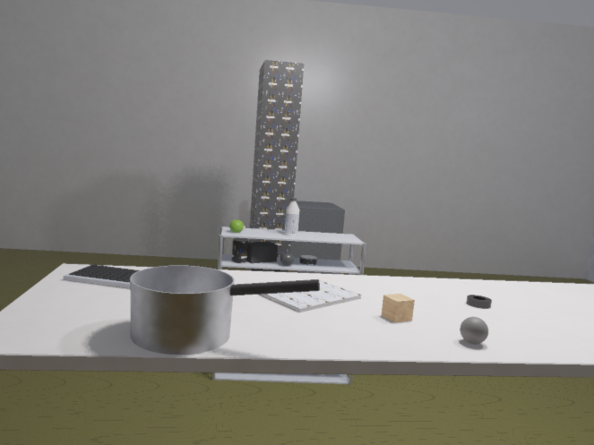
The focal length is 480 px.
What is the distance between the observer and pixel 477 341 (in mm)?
1015

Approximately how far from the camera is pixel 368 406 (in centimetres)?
220.8

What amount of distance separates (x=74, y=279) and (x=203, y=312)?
1.795ft

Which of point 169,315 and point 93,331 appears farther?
point 93,331

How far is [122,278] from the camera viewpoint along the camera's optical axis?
123.8cm

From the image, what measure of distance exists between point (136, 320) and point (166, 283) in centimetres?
15.3

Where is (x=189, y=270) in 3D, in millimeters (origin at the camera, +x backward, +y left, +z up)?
(-1031, 232, -106)

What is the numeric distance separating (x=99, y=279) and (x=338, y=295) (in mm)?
618

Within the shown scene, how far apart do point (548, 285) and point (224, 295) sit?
119.8cm

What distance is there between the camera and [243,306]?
3.764ft

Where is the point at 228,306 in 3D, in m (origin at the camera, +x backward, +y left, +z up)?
(-0.917, 0.131, -0.162)

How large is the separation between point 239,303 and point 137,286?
348 mm

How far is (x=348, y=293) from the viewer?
129.4cm

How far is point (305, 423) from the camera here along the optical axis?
2.028 meters

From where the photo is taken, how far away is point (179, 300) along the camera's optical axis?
0.840 metres

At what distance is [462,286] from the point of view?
1512 mm

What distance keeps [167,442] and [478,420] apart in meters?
1.353

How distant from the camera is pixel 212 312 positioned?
874mm

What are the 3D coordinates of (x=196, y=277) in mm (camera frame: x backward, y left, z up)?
(-1033, 217, -119)
